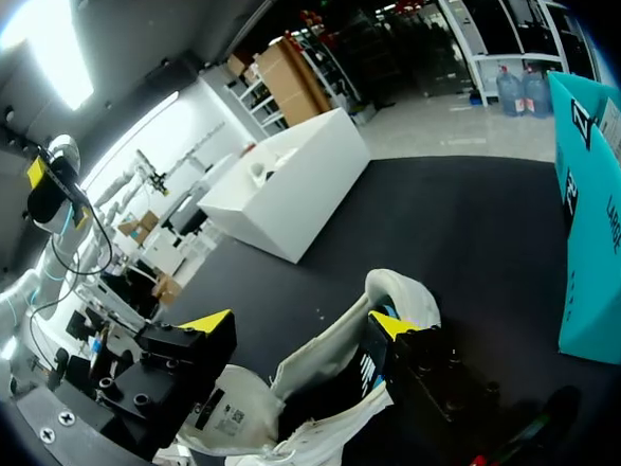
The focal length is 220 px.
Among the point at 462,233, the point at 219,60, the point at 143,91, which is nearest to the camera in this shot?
the point at 462,233

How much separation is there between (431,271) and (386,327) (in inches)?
7.23

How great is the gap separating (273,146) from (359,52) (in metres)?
3.495

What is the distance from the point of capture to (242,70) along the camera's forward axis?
354.1 cm

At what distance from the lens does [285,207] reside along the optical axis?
35.7 centimetres

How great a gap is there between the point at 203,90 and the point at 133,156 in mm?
3783

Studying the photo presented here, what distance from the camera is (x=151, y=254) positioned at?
2887 millimetres

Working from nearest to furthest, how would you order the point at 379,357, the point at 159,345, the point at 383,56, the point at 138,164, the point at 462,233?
the point at 159,345
the point at 379,357
the point at 462,233
the point at 138,164
the point at 383,56

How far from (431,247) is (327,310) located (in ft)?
0.528

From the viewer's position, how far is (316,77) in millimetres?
2654

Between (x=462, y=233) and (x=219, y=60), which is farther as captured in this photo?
(x=219, y=60)

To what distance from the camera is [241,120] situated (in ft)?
13.942

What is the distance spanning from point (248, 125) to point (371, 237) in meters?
4.875

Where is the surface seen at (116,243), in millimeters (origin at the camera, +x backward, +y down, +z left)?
(-3002, 177, 3574)

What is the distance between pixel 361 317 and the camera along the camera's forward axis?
172 millimetres

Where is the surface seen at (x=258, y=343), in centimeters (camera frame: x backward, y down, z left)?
(-31.0, 17.1, 7.9)

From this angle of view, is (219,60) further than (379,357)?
Yes

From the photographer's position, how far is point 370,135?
8.323 ft

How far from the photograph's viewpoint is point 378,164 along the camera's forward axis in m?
0.463

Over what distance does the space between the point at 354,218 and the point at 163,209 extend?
4212 mm

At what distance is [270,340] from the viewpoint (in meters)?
0.302

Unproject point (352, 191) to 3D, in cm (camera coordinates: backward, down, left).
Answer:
(-44.8, -8.5, -8.7)

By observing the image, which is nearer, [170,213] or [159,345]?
[159,345]
